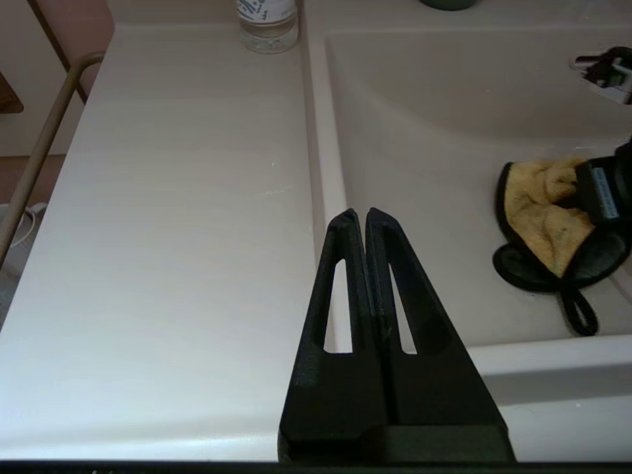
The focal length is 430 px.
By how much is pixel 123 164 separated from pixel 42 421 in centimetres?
21.1

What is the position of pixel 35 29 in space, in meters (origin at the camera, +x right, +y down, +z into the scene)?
(-0.328, -0.244, 0.501)

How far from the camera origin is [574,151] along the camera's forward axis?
1.657 ft

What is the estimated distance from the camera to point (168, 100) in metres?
0.427

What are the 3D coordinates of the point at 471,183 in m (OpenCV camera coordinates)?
(0.170, -0.059, 0.463)

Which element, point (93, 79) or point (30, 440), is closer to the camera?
point (30, 440)

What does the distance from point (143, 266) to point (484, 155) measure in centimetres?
38.7

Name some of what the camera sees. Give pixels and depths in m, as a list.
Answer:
- towel (551, 211): 0.382 m
- counter (178, 197): 0.354 m

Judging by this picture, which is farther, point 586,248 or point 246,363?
point 586,248

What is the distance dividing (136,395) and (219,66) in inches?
13.93

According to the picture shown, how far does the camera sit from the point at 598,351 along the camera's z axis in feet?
0.751

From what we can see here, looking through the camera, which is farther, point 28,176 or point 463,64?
point 463,64

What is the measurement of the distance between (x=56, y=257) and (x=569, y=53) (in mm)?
524

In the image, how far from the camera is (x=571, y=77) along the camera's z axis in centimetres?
46.2

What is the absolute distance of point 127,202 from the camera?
347 mm

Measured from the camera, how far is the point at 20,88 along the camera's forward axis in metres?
0.564

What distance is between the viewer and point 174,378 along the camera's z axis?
0.264 meters

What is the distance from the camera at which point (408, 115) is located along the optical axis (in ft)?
1.552
